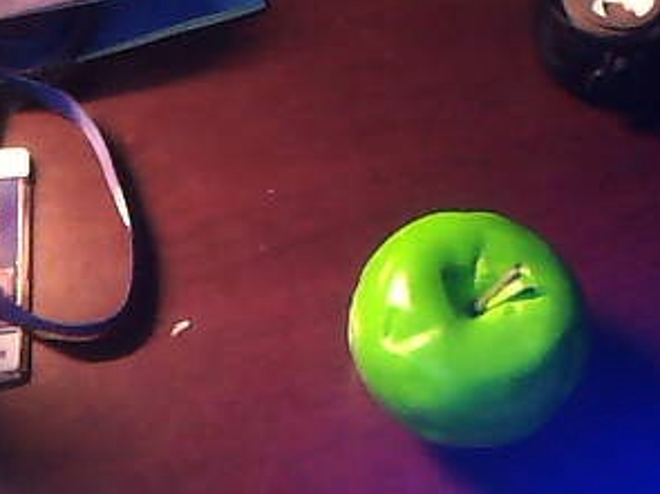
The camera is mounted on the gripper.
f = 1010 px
[INFO] required jaw opening for the apple: 7.8 centimetres
[INFO] the apple z-depth: 32.8 centimetres
